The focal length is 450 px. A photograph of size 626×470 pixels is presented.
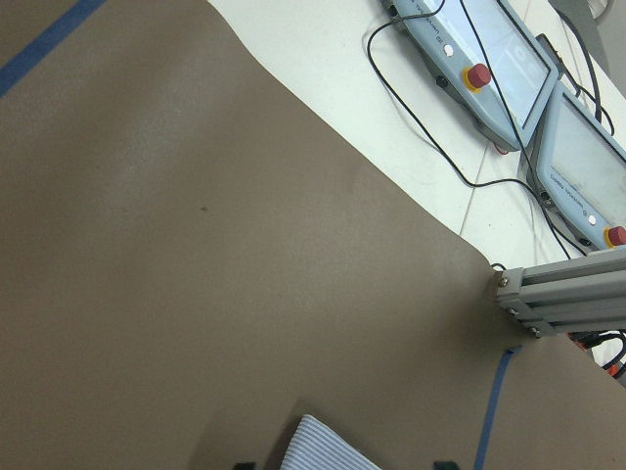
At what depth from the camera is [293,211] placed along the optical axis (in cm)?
30.9

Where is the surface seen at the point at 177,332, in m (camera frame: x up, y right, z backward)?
(-0.052, -0.074, -0.249)

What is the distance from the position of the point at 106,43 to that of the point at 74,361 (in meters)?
0.180

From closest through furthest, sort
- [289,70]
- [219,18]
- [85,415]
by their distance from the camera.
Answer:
[85,415]
[219,18]
[289,70]

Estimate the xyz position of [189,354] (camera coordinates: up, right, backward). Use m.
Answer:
(-0.064, -0.068, -0.250)

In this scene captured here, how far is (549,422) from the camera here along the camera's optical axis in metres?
0.399

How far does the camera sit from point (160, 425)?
23.3 cm

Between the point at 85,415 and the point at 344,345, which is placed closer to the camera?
the point at 85,415

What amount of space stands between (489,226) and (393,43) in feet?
0.865

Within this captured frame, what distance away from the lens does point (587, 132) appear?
2.401 ft

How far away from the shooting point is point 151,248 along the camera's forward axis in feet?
0.828

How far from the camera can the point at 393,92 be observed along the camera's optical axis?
551 mm

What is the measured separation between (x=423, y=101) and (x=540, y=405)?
0.373m

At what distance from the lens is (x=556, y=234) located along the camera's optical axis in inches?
25.49

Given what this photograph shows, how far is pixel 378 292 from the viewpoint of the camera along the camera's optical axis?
33.1 centimetres

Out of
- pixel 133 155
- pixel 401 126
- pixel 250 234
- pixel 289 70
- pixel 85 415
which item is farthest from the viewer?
pixel 401 126

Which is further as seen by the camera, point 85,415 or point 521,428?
point 521,428

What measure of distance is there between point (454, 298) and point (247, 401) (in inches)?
7.65

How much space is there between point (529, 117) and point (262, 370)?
1.842 ft

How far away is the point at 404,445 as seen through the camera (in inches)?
12.25

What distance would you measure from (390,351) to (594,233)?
0.502 m

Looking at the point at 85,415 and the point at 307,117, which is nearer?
the point at 85,415

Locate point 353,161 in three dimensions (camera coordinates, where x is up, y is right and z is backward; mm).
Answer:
(59, 31, -350)
